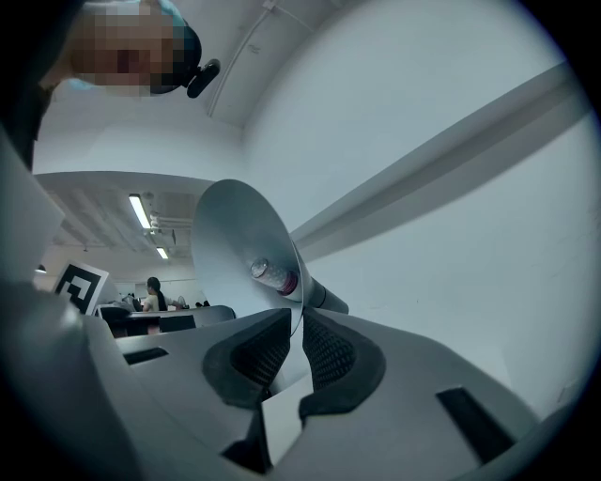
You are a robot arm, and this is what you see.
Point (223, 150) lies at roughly 1.158 m from the camera.
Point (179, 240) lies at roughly 3.493 m from the camera.
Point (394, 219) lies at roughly 0.482 m from the camera.
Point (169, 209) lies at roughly 2.250 m from the camera.
